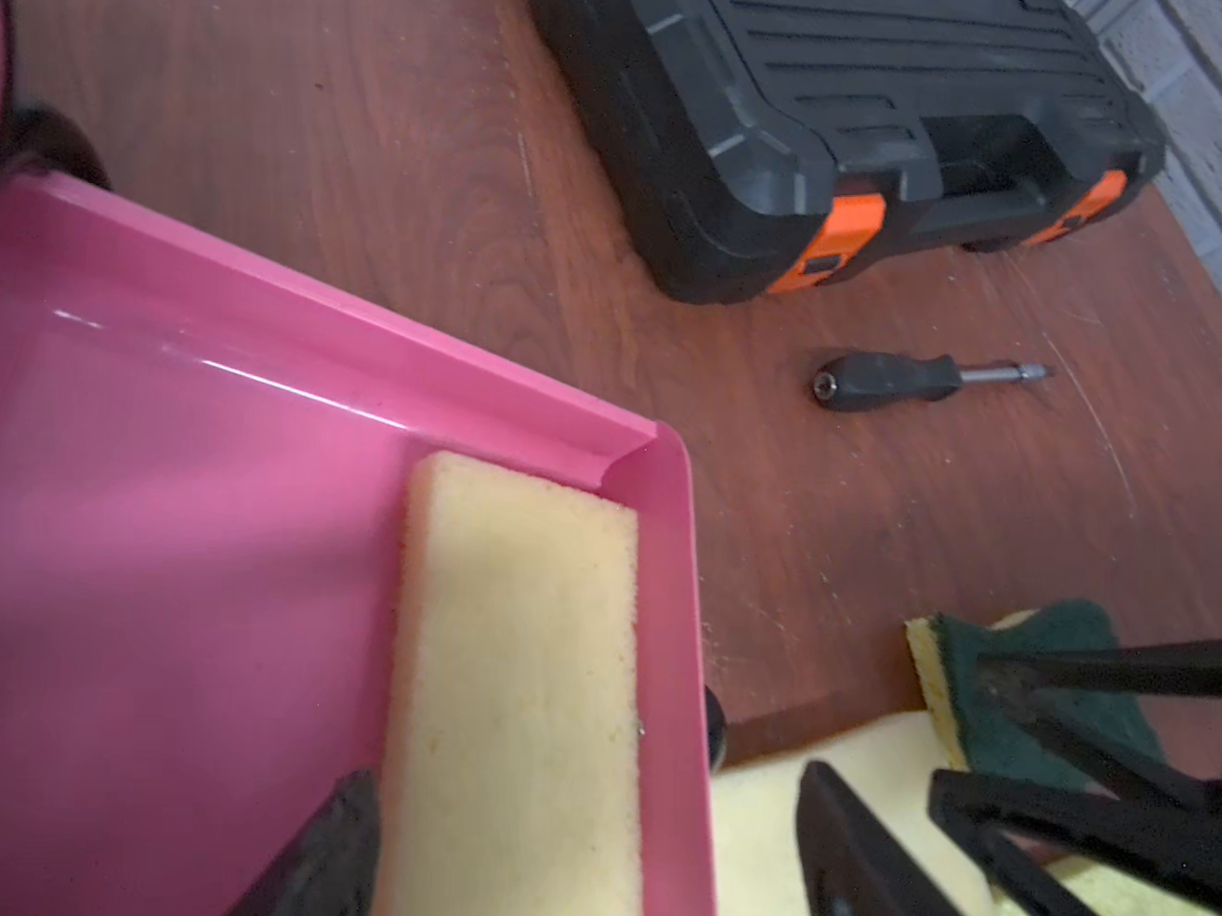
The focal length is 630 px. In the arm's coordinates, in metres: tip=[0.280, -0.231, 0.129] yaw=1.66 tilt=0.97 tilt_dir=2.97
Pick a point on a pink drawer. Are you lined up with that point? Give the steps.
Pink drawer: at (316, 330)
Going straight down, the gripper lands at: (492, 775)
Error right in the picture: about -0.059 m
Error up in the picture: about 0.098 m
Picture right, in the arm's axes = (cos(yaw), sin(yaw)) = (cos(1.66), sin(1.66)) = (-0.089, 0.996)
Picture up, in the arm's axes = (-sin(yaw), cos(yaw)) = (-0.996, -0.089)
Move = error right * picture right + error up * picture up = -0.059 * (-0.089, 0.996) + 0.098 * (-0.996, -0.089) = (-0.092, -0.067) m
Goal = tip + move = (0.280, -0.231) + (-0.092, -0.067) = (0.188, -0.298) m
Distance to move = sqrt((-0.092)^2 + (-0.067)^2) = 0.114 m
Lined up (within 0.02 m)? 0.114 >= 0.02, so no
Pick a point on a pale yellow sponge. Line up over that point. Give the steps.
Pale yellow sponge: at (519, 685)
Going straight down, the gripper lands at: (492, 775)
Error right in the picture: about 0.006 m
Error up in the picture: about 0.020 m
Picture right, in the arm's axes = (cos(yaw), sin(yaw)) = (cos(1.66), sin(1.66)) = (-0.089, 0.996)
Picture up, in the arm's axes = (-sin(yaw), cos(yaw)) = (-0.996, -0.089)
Move = error right * picture right + error up * picture up = 0.006 * (-0.089, 0.996) + 0.020 * (-0.996, -0.089) = (-0.020, 0.004) m
Goal = tip + move = (0.280, -0.231) + (-0.020, 0.004) = (0.260, -0.227) m
Distance to move = sqrt((-0.020)^2 + 0.004^2) = 0.02040 m
Lined up to begin with (within 0.02 m)? 0.02040 >= 0.02, so no
